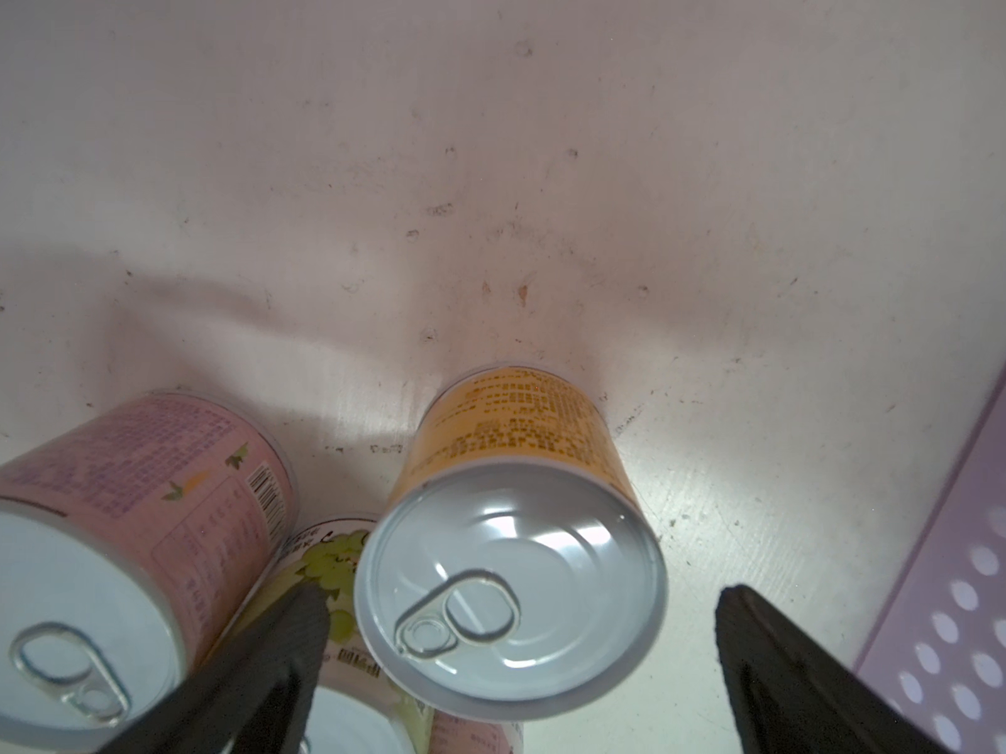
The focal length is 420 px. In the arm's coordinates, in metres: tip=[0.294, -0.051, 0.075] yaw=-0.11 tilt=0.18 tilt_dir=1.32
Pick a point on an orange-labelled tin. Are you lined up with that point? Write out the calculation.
Orange-labelled tin: pixel (511, 580)
Spot straight below the gripper: (517, 587)
Gap right in the image ~ -0.001 m
Gap up in the image ~ 0.002 m
Image right, in the arm's axes = (cos(yaw), sin(yaw)) = (cos(-0.11), sin(-0.11)) = (0.994, -0.110)
Image up, in the arm's axes = (-sin(yaw), cos(yaw)) = (0.110, 0.994)
Move = gap right * image right + gap up * image up = -0.001 * (0.994, -0.110) + 0.002 * (0.110, 0.994) = (-0.001, 0.002) m
Target = tip + move = (0.294, -0.051) + (-0.001, 0.002) = (0.293, -0.049) m
Length of the move = sqrt((-0.001)**2 + 0.002**2) = 0.002 m
Lined up (within 0.02 m)? 0.002 < 0.02, so yes
